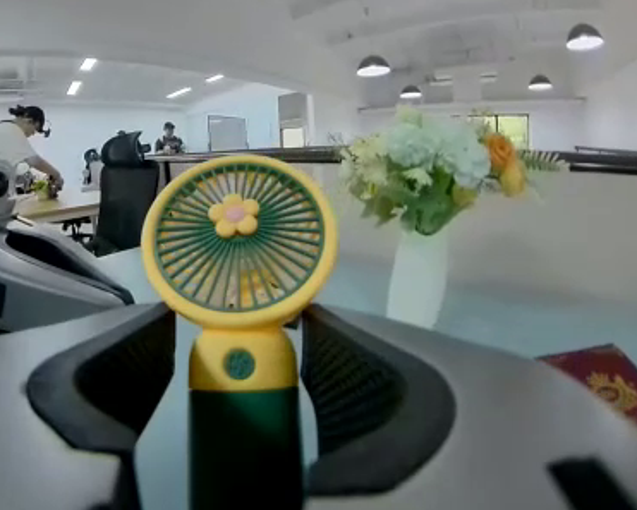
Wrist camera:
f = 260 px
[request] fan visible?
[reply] yes
